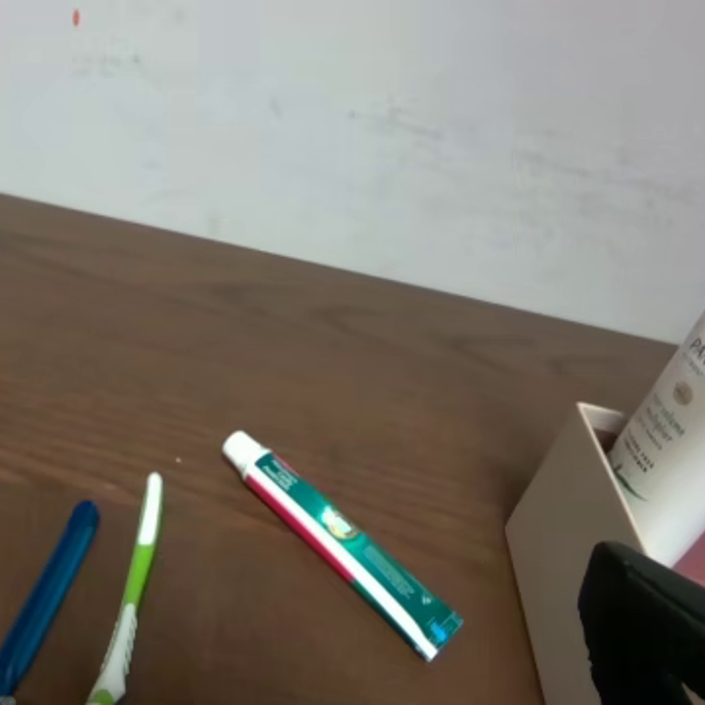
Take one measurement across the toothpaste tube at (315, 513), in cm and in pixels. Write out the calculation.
Actual size ≈ 14.4 cm
Edge pixels: (233, 433), (445, 640)
Apparent size = √((445 - 233)² + (640 - 433)²) = 296 px
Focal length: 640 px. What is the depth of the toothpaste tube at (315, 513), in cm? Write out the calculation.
Depth = focal length × actual size / apparent size = 640 × 14.4 / 296 = 31.1 cm
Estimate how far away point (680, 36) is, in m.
0.489
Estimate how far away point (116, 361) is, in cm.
41.6
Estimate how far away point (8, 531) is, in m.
0.290
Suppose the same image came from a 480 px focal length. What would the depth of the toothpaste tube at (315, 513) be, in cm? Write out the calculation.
Depth = focal length × actual size / apparent size = 480 × 14.4 / 296 = 23.4 cm
